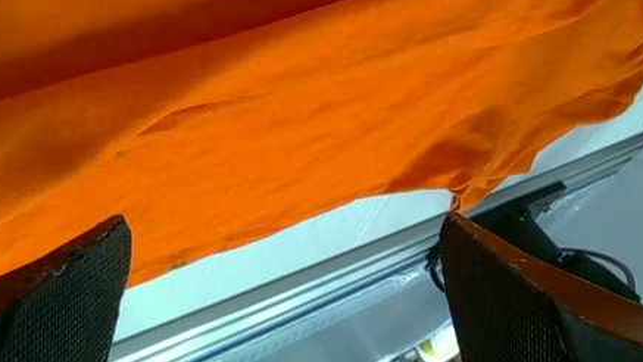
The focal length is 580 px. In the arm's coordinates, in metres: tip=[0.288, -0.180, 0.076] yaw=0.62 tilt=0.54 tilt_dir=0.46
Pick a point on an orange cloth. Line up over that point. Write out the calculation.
Orange cloth: pixel (214, 22)
Where the gripper would land: (203, 106)
Offset right in the image ≈ 0.013 m
Offset up in the image ≈ 0.014 m
Image right, in the arm's axes = (cos(yaw), sin(yaw)) = (cos(0.62), sin(0.62)) = (0.814, 0.581)
Image up, in the arm's axes = (-sin(yaw), cos(yaw)) = (-0.581, 0.814)
Move = offset right · image right + offset up · image up = 0.013 · (0.814, 0.581) + 0.014 · (-0.581, 0.814) = (0.002, 0.019) m
Target = tip + move = (0.288, -0.180) + (0.002, 0.019) = (0.290, -0.161) m
Distance to move = √(0.002² + 0.019²) = 0.019 m
Already lined up (within 0.02 m)? 0.019 < 0.02, so yes
